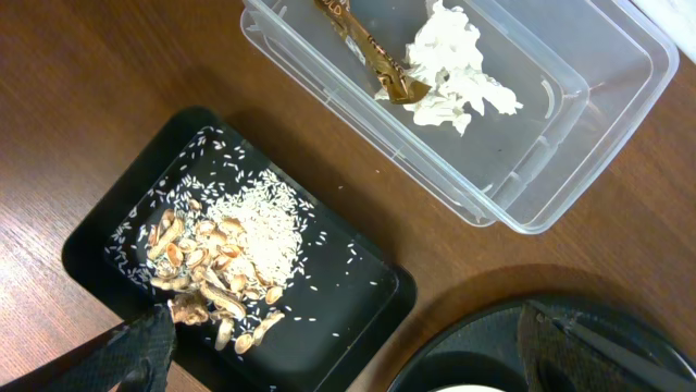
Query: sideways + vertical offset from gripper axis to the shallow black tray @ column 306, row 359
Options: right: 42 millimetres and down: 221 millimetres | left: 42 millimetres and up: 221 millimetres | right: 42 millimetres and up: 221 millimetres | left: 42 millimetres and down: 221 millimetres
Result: left: 42 millimetres and down: 221 millimetres
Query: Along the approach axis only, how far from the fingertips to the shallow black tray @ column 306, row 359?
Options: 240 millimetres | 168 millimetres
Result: 168 millimetres
